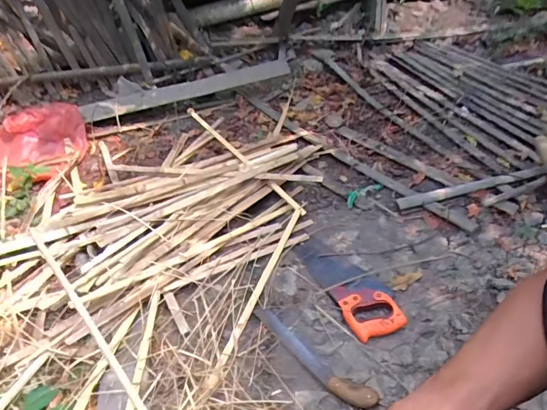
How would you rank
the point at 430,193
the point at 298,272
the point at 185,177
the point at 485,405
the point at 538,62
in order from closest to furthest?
the point at 485,405 → the point at 298,272 → the point at 430,193 → the point at 185,177 → the point at 538,62

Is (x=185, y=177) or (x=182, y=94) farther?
(x=182, y=94)

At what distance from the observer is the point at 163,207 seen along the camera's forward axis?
113.6 centimetres

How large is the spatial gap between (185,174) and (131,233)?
0.828ft

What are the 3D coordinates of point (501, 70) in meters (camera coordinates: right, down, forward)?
(0.901, -0.532, 1.632)

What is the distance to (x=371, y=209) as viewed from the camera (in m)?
1.133

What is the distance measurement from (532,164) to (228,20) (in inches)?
52.96

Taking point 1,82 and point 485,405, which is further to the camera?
point 1,82

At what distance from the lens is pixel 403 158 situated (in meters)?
1.267

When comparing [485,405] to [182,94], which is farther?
[182,94]

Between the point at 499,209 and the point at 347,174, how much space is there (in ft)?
1.385

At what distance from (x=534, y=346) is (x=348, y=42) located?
5.581ft

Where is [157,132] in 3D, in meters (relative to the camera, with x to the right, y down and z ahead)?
(-0.404, -0.253, 1.509)

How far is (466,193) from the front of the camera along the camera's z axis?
109.6 centimetres

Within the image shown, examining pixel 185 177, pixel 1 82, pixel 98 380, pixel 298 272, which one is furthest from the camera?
pixel 1 82

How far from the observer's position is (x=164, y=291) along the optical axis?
38.69 inches

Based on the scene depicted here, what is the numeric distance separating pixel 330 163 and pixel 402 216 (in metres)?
0.308

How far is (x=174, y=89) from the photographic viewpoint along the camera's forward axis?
1.556 meters

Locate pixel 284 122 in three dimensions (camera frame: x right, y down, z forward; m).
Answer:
(0.038, -0.286, 1.468)

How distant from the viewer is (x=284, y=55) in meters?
1.759

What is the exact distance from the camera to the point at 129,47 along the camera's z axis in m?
1.555

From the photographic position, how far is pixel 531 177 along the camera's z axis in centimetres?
112.0

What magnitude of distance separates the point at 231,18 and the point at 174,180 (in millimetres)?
976
